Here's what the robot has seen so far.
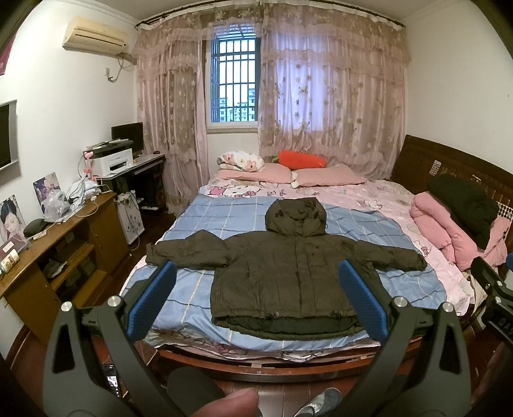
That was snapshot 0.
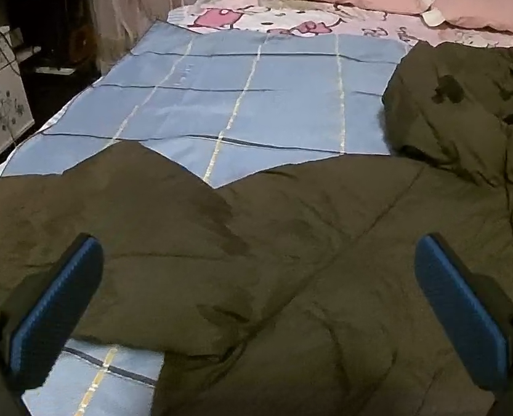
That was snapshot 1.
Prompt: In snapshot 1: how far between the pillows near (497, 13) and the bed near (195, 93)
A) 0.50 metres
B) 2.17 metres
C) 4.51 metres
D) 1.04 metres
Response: D) 1.04 metres

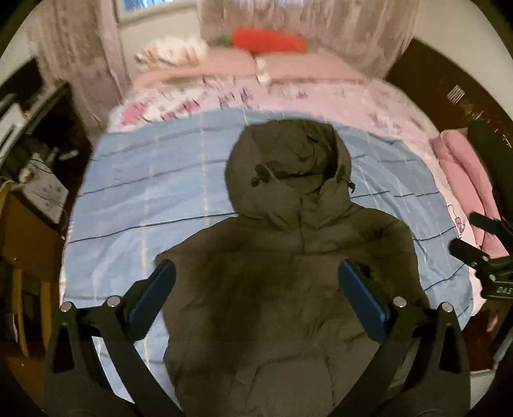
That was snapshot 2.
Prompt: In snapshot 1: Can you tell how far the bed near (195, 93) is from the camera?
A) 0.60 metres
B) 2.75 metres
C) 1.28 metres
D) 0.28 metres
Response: A) 0.60 metres

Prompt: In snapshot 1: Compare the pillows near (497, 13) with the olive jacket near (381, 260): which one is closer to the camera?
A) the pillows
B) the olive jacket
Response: B) the olive jacket

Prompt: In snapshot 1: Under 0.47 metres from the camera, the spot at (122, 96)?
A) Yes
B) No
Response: B) No

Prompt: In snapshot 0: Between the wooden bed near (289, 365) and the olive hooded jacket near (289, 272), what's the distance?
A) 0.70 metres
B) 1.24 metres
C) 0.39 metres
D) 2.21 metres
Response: C) 0.39 metres

